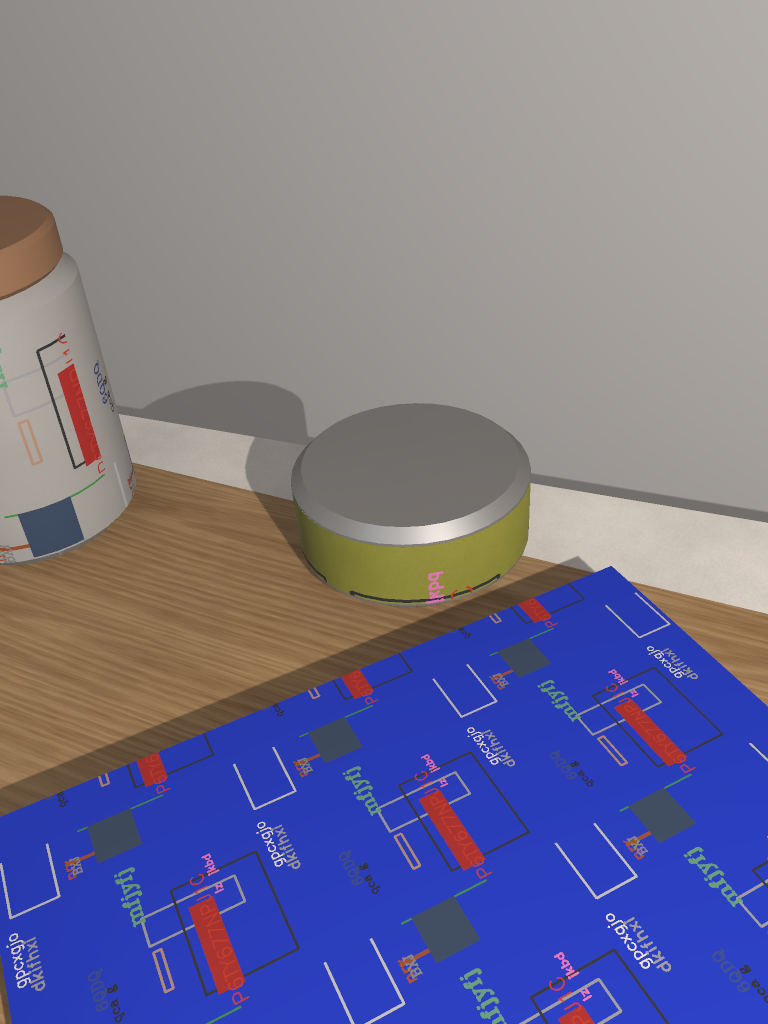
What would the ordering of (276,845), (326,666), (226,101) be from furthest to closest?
(226,101)
(326,666)
(276,845)

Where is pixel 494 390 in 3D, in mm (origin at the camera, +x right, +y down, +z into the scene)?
(80, -88, 672)

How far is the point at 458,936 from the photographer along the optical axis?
0.214 metres

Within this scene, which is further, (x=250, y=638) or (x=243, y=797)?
(x=250, y=638)

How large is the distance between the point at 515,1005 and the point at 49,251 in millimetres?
260

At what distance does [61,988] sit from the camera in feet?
0.689

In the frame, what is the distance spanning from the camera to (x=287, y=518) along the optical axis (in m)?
0.364

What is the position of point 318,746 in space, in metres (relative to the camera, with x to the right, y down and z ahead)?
(-0.018, 0.065, 0.260)

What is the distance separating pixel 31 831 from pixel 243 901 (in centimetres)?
6.2

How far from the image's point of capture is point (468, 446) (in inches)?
13.12

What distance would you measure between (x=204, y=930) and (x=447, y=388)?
51.2 cm

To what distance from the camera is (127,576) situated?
1.124ft

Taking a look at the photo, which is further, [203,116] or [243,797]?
[203,116]

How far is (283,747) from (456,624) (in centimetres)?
7.9

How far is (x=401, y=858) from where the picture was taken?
23.0cm

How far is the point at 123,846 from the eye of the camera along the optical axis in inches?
9.38

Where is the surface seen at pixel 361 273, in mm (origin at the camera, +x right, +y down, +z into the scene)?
(-16, -168, 656)

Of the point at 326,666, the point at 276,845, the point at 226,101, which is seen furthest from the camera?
the point at 226,101

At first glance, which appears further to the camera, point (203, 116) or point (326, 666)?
point (203, 116)

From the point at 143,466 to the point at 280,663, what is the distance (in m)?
0.138

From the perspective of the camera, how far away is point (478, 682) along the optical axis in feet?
0.900

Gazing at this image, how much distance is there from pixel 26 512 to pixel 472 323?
389 mm

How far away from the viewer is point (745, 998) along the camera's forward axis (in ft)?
0.652
